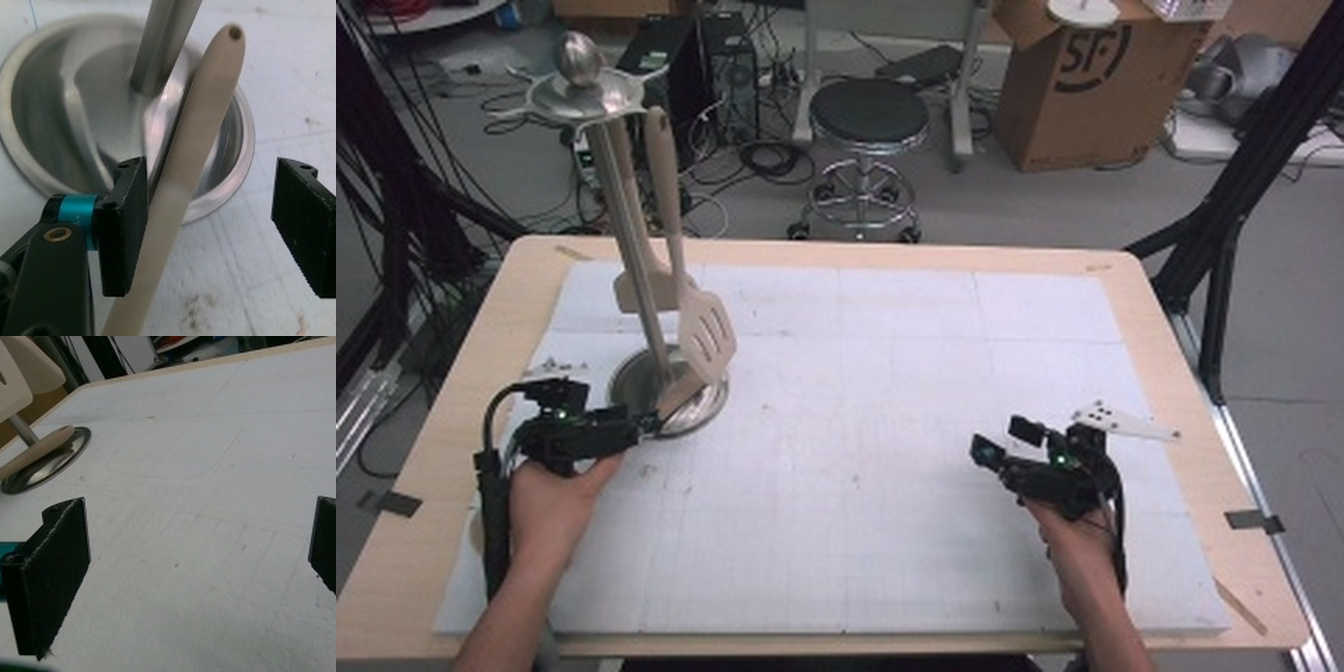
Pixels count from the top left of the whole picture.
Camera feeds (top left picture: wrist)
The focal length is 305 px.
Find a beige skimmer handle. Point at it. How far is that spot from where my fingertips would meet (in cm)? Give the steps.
Where the fingertips would meet: at (208, 187), depth ~ 11.4 cm
Beige skimmer handle: at (193, 140), depth ~ 15.2 cm
Forward = object depth - fingertip depth = 15.2 - 11.4 = 3.8 cm
Right of the fingertips ~ -0.4 cm
Down from the fingertips ~ -2.1 cm
Total distance = sqrt(forward**2 + right**2 + down**2) = sqrt(3.8**2 + (-0.4)**2 + (-2.1)**2) = 4.4 cm
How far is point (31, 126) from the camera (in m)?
0.148
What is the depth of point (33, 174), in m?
0.139
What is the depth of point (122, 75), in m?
0.179
